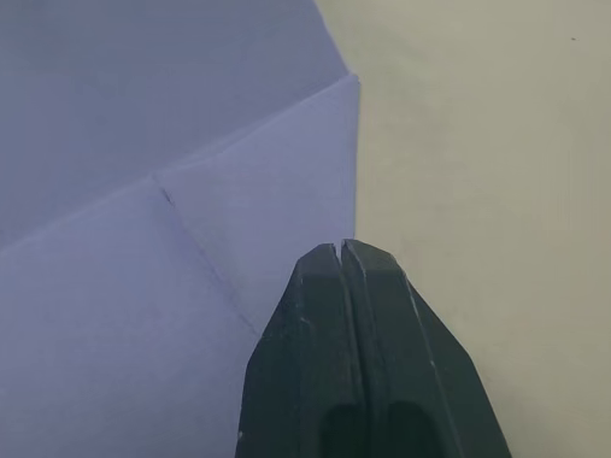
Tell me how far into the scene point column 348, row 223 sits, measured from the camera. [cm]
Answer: 11 centimetres
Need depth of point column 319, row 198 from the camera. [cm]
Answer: 12 centimetres
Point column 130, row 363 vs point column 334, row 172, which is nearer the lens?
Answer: Point column 130, row 363
